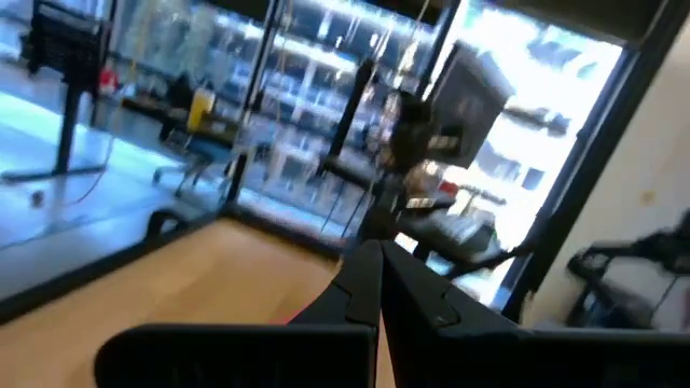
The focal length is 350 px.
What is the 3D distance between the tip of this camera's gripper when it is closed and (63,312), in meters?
0.483

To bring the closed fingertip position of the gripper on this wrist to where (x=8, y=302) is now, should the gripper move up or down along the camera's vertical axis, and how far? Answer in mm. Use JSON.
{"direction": "down", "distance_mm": 99}

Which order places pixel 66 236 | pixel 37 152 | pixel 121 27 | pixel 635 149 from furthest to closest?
pixel 121 27, pixel 37 152, pixel 635 149, pixel 66 236

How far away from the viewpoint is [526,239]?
0.750 meters

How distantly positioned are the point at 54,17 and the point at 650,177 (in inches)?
147.88

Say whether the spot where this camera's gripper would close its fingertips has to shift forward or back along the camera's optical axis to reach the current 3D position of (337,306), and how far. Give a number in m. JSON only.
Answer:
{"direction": "back", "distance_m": 0.044}

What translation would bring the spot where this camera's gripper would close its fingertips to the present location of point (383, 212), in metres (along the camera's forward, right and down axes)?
(0.700, 0.071, 0.018)

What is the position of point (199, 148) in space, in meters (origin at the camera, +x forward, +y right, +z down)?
(2.901, -1.235, -0.407)

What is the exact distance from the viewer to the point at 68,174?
2701 mm

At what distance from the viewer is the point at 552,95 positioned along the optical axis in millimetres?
2878

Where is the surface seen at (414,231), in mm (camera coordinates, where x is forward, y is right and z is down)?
(1061, 201, 104)

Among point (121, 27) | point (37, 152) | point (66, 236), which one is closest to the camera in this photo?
point (66, 236)

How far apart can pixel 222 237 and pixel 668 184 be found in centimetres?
271.0

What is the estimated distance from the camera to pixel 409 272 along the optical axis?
8.2 centimetres

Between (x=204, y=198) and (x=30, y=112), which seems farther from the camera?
(x=30, y=112)

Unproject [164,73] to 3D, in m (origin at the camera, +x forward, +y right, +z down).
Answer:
(3.330, -1.767, -1.185)

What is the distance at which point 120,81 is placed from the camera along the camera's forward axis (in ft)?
7.982

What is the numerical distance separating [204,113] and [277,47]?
5.223 feet

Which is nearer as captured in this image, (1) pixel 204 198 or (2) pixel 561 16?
(2) pixel 561 16

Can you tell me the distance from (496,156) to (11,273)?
3266 mm

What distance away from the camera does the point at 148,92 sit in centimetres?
237.6

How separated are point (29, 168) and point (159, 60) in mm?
1450

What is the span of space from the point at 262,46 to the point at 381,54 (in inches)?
43.02

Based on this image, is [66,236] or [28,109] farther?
[28,109]

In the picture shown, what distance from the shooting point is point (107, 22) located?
197.2 cm

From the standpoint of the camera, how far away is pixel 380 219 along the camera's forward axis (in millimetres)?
811

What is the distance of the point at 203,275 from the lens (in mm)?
583
